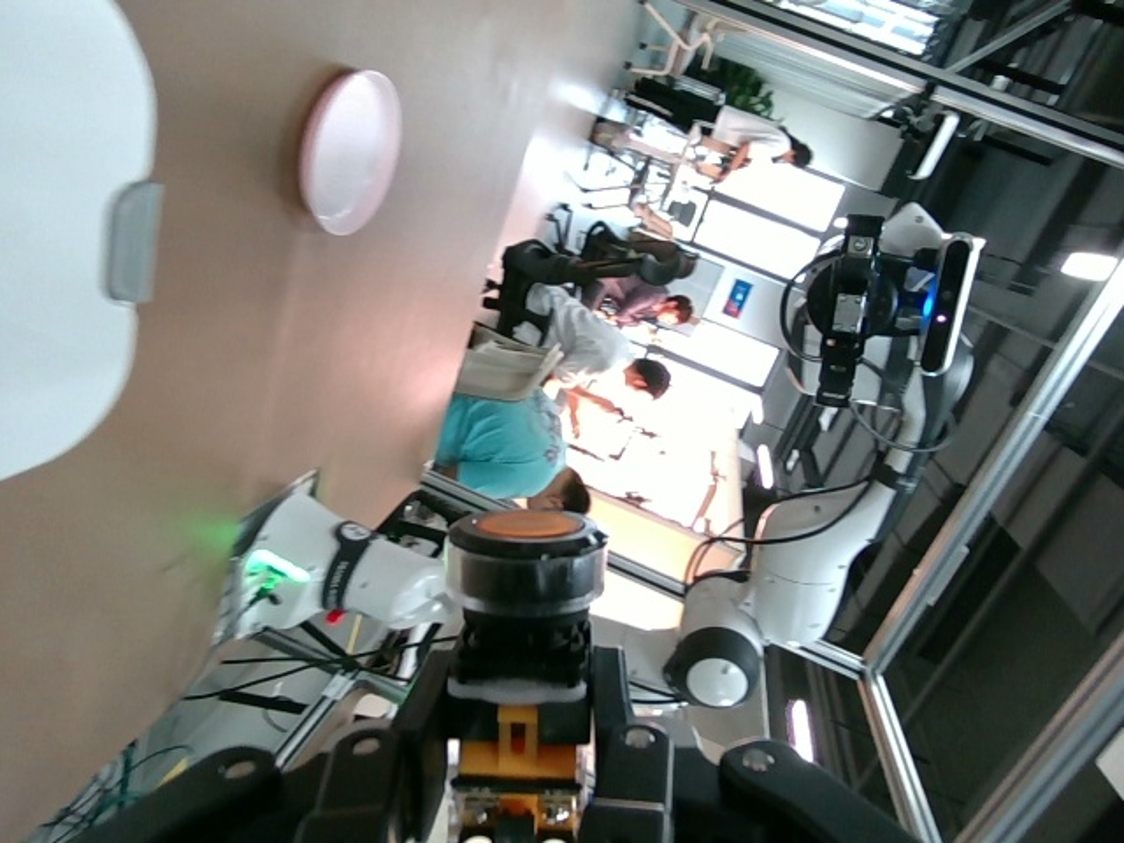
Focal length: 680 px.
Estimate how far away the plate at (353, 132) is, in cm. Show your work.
Real size: about 17.3 cm
Opposite edges: (336, 234), (363, 71)
Size in pixels = sqrt((363 - 336)^2 + (234 - 71)^2) = 165 px
Depth = focal length * real size / size in pixels = 680 * 17.3 / 165 = 71.3 cm
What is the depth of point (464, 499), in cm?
155.5
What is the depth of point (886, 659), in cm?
137.5
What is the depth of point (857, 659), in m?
1.41
